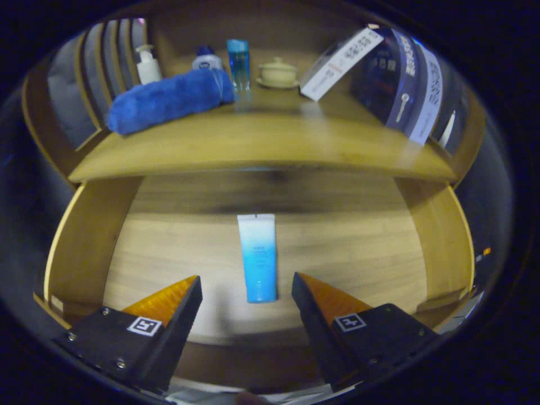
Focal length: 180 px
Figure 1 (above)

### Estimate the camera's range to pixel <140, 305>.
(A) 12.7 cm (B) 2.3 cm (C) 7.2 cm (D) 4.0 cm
C

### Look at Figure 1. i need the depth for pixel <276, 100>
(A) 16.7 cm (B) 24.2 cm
B

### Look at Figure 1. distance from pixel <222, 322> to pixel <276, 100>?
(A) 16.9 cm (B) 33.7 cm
B

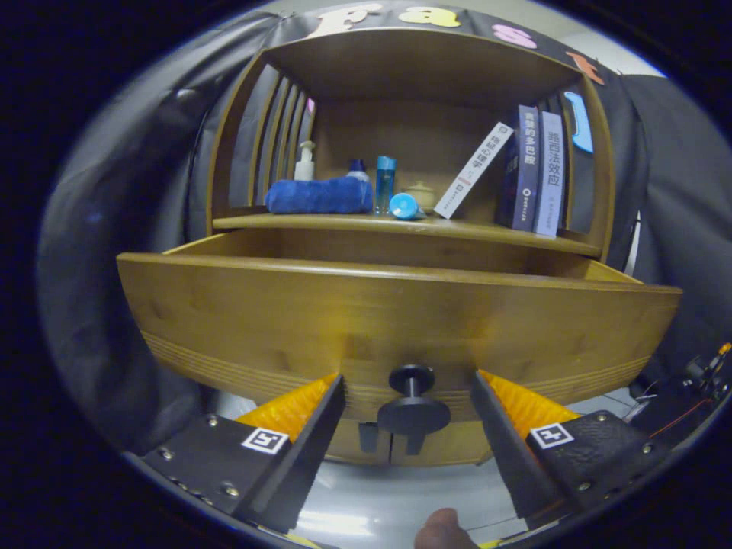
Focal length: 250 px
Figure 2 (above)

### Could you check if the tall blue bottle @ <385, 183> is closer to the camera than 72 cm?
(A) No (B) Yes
B

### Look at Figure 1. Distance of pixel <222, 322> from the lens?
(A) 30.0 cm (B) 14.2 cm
B

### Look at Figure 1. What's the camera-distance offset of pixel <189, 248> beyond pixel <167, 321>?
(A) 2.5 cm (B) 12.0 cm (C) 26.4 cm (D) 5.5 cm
B

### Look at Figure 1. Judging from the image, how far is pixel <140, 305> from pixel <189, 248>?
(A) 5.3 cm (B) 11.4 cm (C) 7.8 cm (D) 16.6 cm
B

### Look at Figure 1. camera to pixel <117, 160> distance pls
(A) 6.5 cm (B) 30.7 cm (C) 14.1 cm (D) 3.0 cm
C

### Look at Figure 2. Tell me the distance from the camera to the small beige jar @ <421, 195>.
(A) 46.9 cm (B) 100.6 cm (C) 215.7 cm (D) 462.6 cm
A

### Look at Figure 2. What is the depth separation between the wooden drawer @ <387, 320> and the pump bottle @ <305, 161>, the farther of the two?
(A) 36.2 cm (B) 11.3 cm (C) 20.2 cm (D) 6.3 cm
A

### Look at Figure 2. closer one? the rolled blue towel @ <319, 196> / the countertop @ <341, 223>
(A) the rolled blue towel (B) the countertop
B

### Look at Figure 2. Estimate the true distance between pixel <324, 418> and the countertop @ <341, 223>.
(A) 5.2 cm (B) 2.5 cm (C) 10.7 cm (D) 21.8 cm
D

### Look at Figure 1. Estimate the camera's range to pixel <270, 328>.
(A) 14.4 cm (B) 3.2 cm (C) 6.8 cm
A

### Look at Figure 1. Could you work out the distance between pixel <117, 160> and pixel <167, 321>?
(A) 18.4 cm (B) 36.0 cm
A

